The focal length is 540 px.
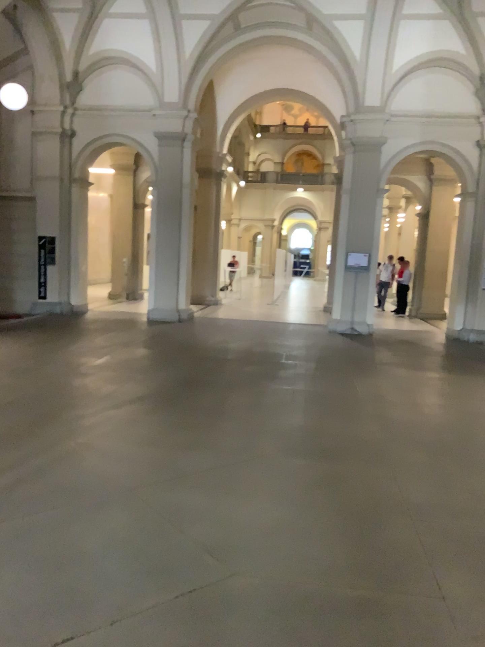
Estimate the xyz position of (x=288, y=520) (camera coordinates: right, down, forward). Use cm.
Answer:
(28, 124, 330)

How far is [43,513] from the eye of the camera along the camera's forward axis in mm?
3225

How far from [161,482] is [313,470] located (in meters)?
1.15

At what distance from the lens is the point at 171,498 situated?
351cm

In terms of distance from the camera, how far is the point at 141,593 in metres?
2.53

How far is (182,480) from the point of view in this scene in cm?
379

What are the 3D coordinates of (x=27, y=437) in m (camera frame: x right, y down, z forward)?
(-1.74, 0.98, 4.42)

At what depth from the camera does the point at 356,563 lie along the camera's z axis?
2865 millimetres

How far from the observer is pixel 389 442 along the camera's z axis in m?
4.79

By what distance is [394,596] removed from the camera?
261 centimetres

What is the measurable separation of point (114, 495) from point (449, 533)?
6.84 ft

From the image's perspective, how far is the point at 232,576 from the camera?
270cm

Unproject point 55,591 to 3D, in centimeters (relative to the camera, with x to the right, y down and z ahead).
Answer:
(-86, 127, 251)

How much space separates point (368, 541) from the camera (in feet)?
10.2
